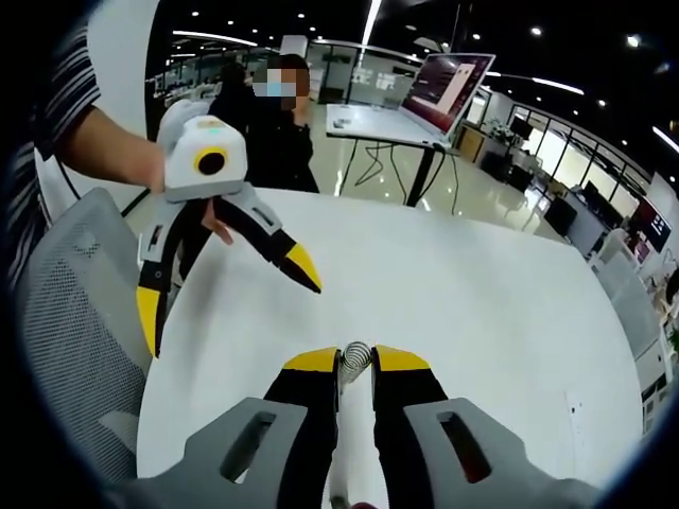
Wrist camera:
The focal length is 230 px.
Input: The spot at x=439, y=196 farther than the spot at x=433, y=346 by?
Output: 224.3 cm
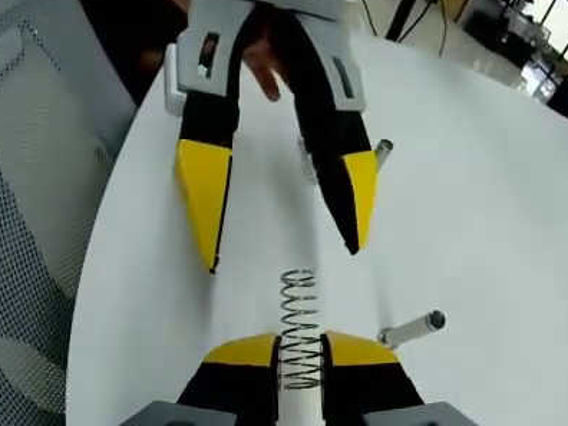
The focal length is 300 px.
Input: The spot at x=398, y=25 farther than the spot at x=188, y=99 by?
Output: 55.4 cm
